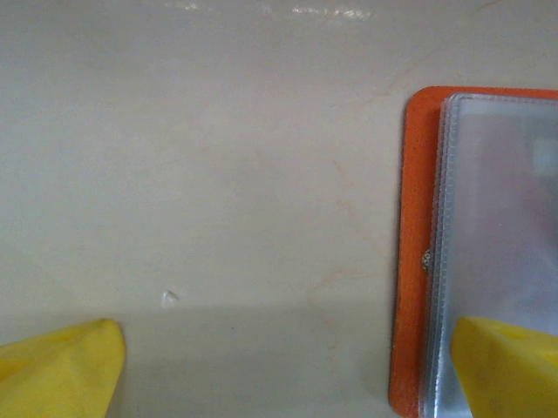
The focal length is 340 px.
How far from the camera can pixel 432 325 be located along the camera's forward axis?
100mm

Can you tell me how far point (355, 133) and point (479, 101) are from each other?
3.8 cm

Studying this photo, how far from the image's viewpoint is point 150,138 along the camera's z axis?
3.61 inches

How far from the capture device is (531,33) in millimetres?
105

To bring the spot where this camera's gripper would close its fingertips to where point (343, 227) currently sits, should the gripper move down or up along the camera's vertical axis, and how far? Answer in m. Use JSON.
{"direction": "up", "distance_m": 0.029}

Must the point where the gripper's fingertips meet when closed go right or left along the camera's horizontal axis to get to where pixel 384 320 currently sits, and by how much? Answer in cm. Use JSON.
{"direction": "right", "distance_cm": 3.0}

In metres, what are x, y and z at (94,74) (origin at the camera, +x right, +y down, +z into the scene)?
(-0.048, -0.035, 0.089)

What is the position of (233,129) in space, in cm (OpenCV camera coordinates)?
(-1.3, -2.2, 9.5)

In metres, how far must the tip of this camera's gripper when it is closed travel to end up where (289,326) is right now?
0.007

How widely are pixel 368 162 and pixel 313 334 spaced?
53 millimetres

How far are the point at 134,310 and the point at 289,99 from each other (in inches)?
2.86

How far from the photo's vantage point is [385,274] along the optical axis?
10.3 cm

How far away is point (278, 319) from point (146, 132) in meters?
0.064

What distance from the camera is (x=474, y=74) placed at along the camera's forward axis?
0.338 ft

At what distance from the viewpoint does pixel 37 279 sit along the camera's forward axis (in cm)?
9.0

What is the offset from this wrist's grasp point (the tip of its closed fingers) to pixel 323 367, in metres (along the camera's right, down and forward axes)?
(0.012, 0.013, 0.009)

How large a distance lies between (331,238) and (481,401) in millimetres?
53

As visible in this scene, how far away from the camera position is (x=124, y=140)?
9.1 centimetres

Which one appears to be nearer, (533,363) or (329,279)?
(533,363)

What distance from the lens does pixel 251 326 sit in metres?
0.099

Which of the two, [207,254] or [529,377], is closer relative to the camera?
[529,377]

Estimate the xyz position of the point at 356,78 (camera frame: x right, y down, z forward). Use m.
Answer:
(0.022, -0.037, 0.098)

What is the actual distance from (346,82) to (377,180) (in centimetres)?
3.0

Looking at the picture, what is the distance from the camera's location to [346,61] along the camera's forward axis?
0.098 m

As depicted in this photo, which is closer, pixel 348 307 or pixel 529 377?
pixel 529 377
